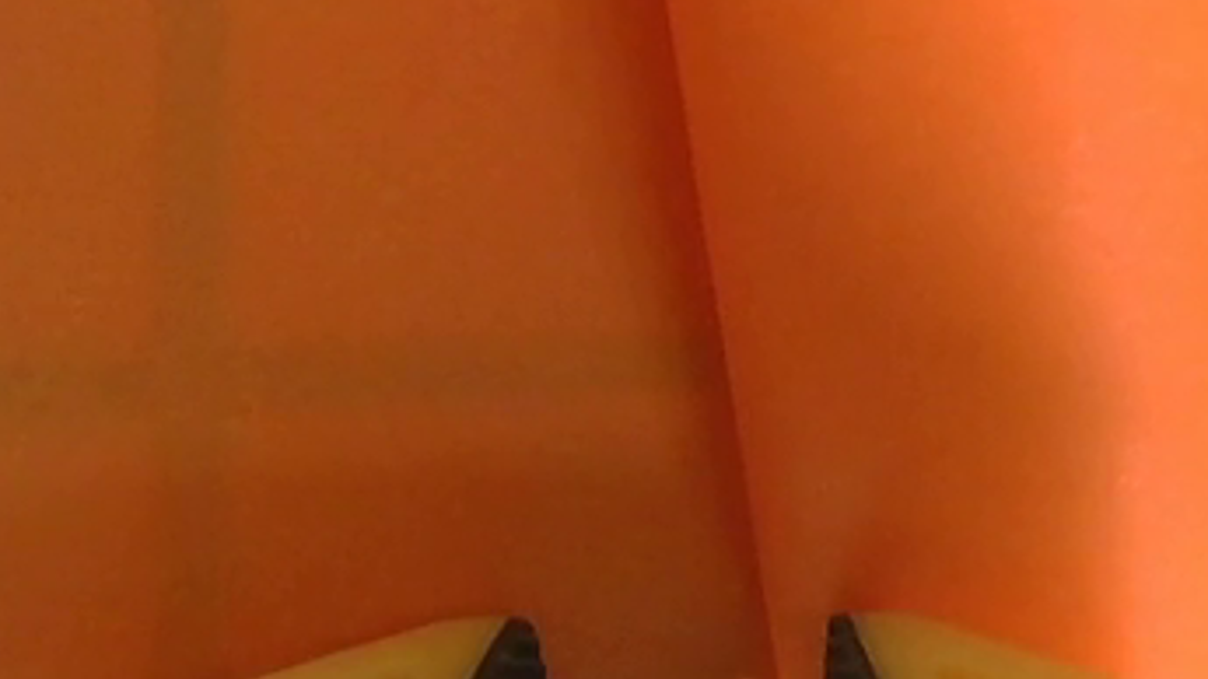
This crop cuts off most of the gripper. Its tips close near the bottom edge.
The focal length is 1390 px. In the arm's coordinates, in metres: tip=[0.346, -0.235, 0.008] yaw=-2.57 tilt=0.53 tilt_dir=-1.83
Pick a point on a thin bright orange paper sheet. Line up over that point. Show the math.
Thin bright orange paper sheet: pixel (561, 12)
Where the gripper would land: (664, 665)
Gap right in the image ≈ -0.007 m
Gap up in the image ≈ 0.044 m
Image right, in the arm's axes = (cos(yaw), sin(yaw)) = (cos(-2.57), sin(-2.57)) = (-0.841, -0.541)
Image up, in the arm's axes = (-sin(yaw), cos(yaw)) = (0.541, -0.841)
Move = gap right × image right + gap up × image up = -0.007 × (-0.841, -0.541) + 0.044 × (0.541, -0.841) = (0.030, -0.033) m
New position = tip + move = (0.346, -0.235) + (0.030, -0.033) = (0.376, -0.268) m
Distance to move = √(0.030² + (-0.033)²) = 0.045 m
Lined up already (within 0.02 m)? 0.045 ≥ 0.02, so no
